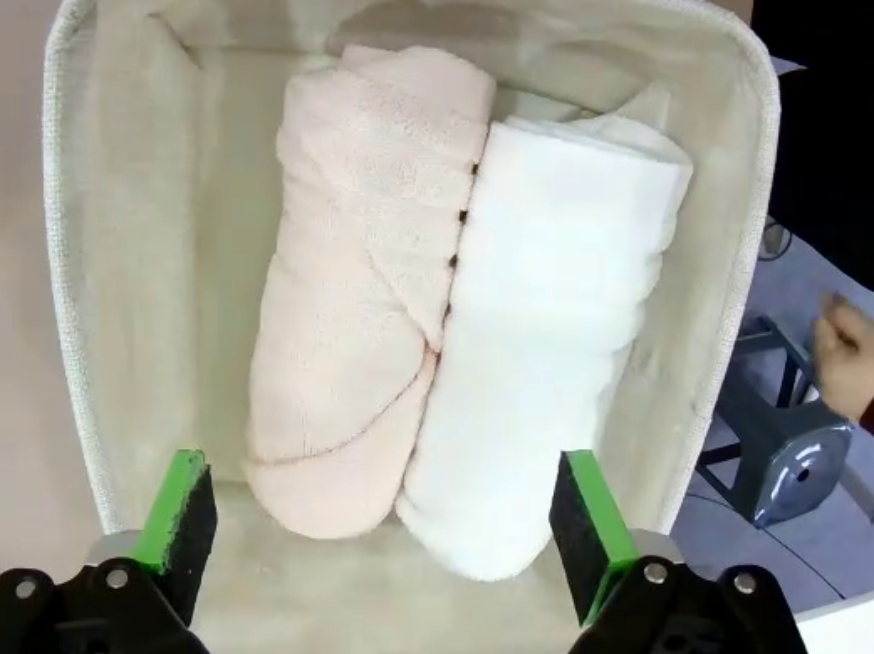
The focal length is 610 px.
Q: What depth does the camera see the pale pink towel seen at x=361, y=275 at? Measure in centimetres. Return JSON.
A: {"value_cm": 22}
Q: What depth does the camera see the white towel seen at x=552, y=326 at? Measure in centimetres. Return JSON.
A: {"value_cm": 22}
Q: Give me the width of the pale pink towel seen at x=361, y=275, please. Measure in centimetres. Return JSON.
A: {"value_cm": 7}
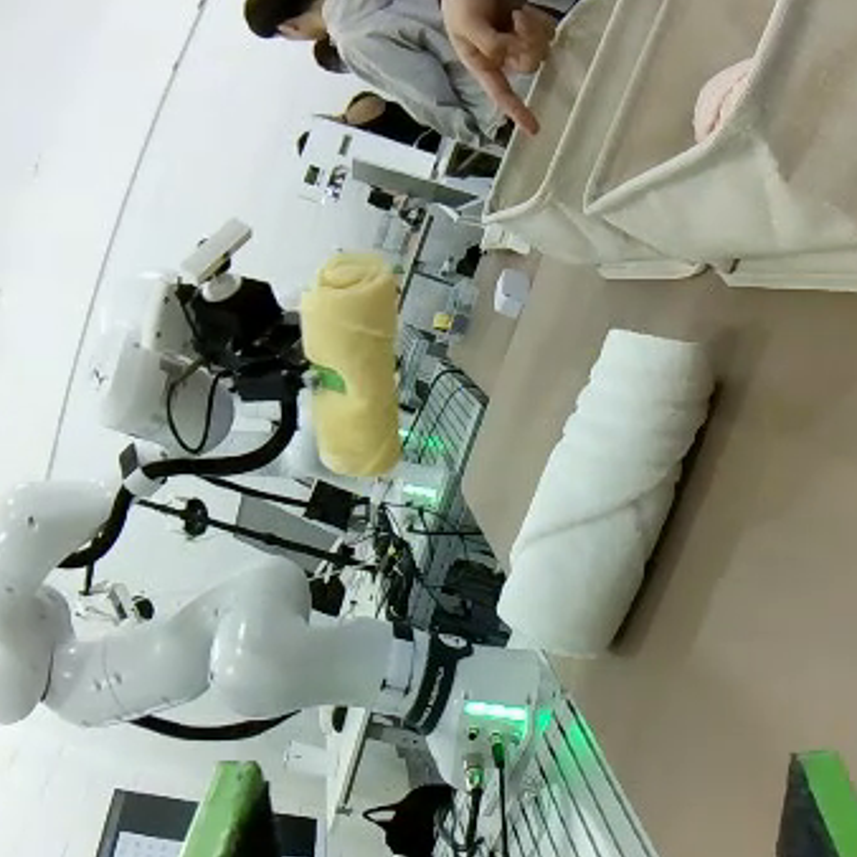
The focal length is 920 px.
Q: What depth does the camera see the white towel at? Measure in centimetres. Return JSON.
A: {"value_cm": 56}
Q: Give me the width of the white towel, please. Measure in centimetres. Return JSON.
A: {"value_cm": 9}
